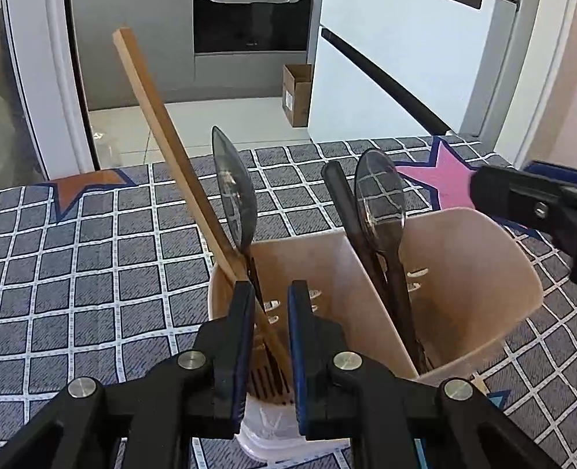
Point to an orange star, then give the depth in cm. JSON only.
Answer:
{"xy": [84, 186], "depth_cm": 36.5}

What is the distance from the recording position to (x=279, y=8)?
1.507 meters

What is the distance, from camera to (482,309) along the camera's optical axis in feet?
0.618

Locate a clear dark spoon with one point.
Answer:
(232, 198)

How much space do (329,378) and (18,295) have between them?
31.5 centimetres

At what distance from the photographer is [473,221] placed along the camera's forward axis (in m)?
0.183

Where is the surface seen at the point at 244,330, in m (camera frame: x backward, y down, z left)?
(-0.093, 0.026, 0.011)

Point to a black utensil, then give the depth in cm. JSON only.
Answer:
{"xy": [341, 192], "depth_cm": 16.1}

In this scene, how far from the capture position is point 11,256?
0.288 metres

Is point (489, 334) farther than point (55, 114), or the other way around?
point (55, 114)

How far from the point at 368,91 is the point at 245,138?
2.475ft

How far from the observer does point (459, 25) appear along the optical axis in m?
0.511

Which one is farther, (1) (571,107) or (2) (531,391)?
(1) (571,107)

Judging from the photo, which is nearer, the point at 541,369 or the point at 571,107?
the point at 541,369

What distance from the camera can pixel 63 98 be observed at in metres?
0.315

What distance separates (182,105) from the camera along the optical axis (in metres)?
1.703

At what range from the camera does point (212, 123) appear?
1.611 m

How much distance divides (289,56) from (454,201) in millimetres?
1590

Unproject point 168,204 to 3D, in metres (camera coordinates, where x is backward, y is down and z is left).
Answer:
(-0.361, -0.030, 0.126)

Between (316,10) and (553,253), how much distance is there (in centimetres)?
166.3

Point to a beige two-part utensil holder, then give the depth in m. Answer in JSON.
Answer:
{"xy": [460, 267], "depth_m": 0.198}
